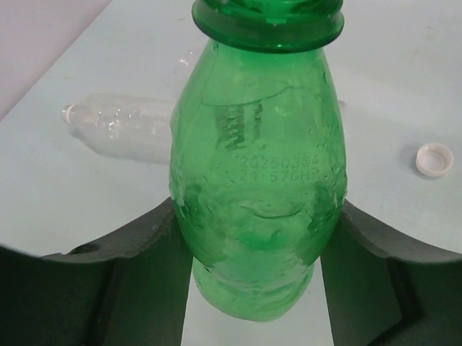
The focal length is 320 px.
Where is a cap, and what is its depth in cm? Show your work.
Position in the image: (435, 159)
Endpoints: (434, 143), (434, 177)
Size in pixels = 177 - 143 = 34 px
Physical size ~ 3.4 cm
Distance from the camera = focal length * physical size / size in pixels = 320 * 3.4 / 34 = 32.0 cm
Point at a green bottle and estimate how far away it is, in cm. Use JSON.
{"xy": [258, 169], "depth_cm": 8.2}
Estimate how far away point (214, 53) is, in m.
0.08
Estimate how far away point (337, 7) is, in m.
0.07
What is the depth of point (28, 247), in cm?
38.2
